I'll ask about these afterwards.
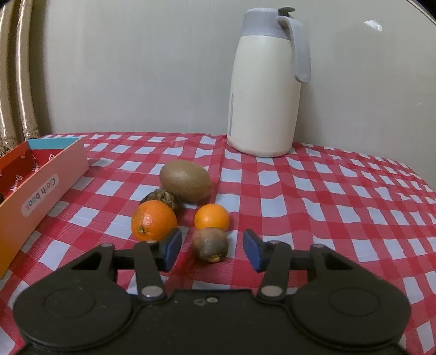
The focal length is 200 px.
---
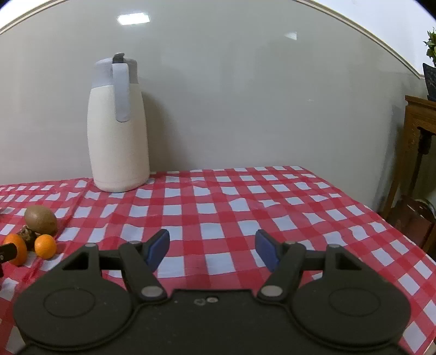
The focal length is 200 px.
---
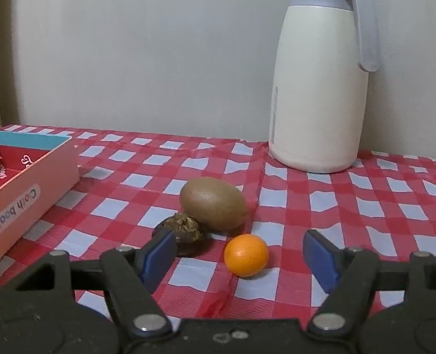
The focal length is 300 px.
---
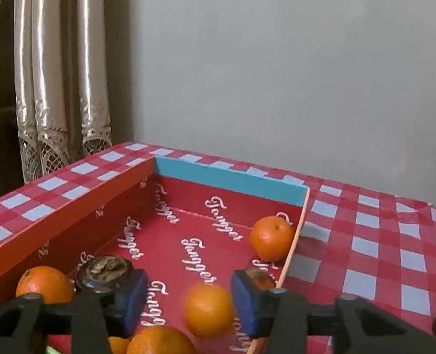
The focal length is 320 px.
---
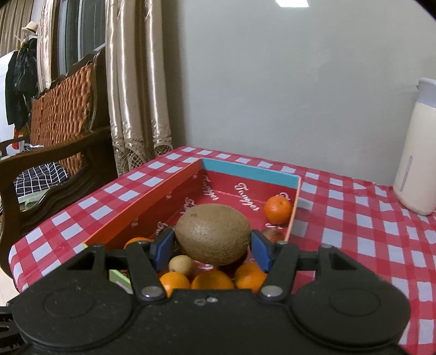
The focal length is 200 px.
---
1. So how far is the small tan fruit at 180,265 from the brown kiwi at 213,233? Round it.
9 centimetres
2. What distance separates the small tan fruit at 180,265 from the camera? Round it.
18 centimetres
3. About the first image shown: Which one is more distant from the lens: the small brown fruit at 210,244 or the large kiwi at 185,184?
the large kiwi
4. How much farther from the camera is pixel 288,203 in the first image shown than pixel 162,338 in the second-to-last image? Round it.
8 centimetres
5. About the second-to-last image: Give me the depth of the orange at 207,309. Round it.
18 centimetres
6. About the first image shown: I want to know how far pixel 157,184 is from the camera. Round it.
27 centimetres
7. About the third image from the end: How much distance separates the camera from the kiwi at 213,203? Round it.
25 centimetres
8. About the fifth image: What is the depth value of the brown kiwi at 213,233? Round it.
12 centimetres
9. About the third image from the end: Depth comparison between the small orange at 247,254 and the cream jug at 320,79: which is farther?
the cream jug
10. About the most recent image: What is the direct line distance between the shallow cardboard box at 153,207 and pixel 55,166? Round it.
86 centimetres
